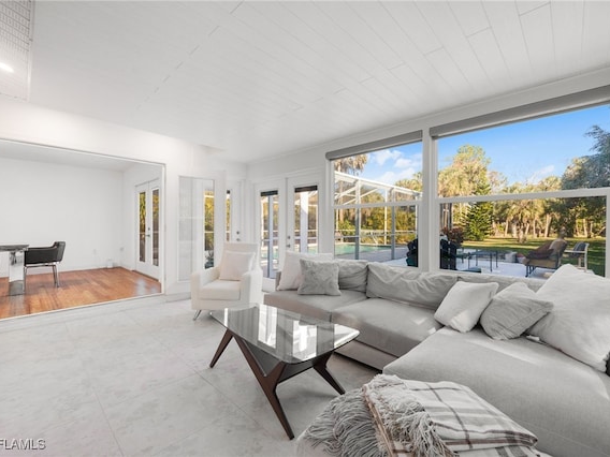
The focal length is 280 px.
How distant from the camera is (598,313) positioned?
1.51m

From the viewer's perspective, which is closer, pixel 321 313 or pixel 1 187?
pixel 321 313

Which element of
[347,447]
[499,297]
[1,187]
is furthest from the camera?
[1,187]

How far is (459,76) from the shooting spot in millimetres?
2330

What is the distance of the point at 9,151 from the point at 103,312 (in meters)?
4.13

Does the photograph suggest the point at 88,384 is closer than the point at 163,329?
Yes

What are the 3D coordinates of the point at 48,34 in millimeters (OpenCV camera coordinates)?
(-1682, -1276, 1933)

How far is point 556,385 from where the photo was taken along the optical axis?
127 cm

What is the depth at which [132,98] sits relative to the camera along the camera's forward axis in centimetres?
289

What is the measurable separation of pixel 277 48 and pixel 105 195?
6.83 meters

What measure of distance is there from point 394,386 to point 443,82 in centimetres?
246

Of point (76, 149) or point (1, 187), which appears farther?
point (1, 187)

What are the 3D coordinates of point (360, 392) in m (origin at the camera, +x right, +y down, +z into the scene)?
(0.22, 0.65, 1.12)

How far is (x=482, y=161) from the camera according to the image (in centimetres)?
289

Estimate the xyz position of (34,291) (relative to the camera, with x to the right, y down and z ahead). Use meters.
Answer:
(-4.40, 1.02, 4.80)

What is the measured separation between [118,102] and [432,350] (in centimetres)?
361

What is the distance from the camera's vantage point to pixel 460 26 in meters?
1.75

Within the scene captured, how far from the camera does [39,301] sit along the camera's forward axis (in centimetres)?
412

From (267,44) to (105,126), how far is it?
9.94ft

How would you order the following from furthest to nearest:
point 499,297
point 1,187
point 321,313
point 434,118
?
point 1,187, point 434,118, point 321,313, point 499,297

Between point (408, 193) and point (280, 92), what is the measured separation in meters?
1.88

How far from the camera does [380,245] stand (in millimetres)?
3798

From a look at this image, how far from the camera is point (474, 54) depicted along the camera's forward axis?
203cm
